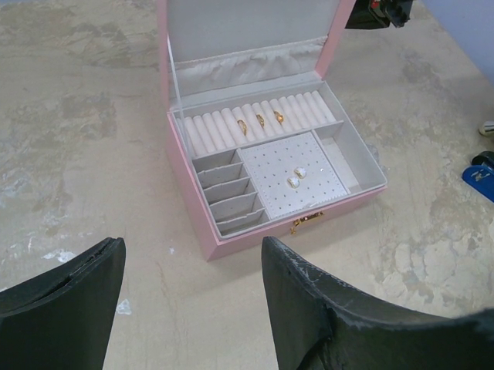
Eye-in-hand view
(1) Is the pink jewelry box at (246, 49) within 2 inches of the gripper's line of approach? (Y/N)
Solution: N.
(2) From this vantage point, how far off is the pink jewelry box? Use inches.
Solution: 15.5 inches.
